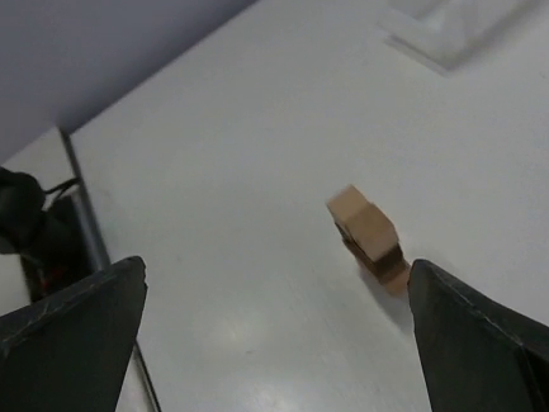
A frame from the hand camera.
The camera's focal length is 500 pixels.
Out of the spot at pixel (57, 222) and the spot at pixel (185, 12), which is closer in?
spot at pixel (57, 222)

I need the actual distance from the spot at pixel (29, 180) to the spot at pixel (57, 222), not the on-screen one. Report lengths in inches.
2.8

Depth of the spot at pixel (252, 165) from the viewer? Report lengths in inches.
25.9

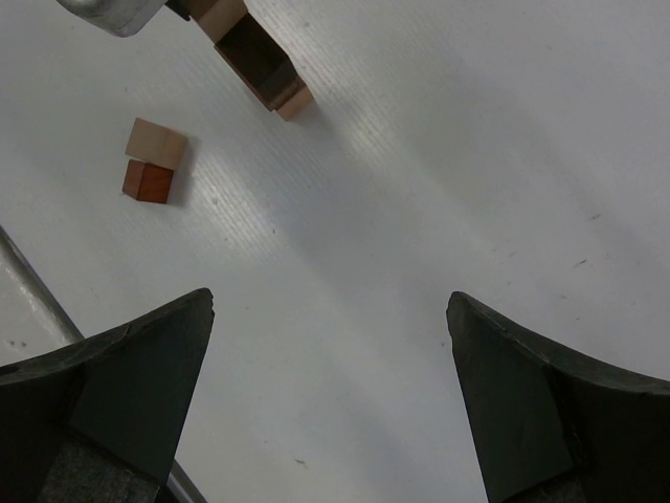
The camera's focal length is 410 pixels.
Out of the spot at pixel (411, 329) and the spot at pixel (505, 482), which is closer in?
spot at pixel (505, 482)

I need the actual distance from the spot at pixel (411, 329) to the spot at pixel (67, 42), not the on-screen one. Report lengths in inches.
15.0

Depth of the spot at pixel (605, 320) from the viewer? Report lengths in inches.
12.3

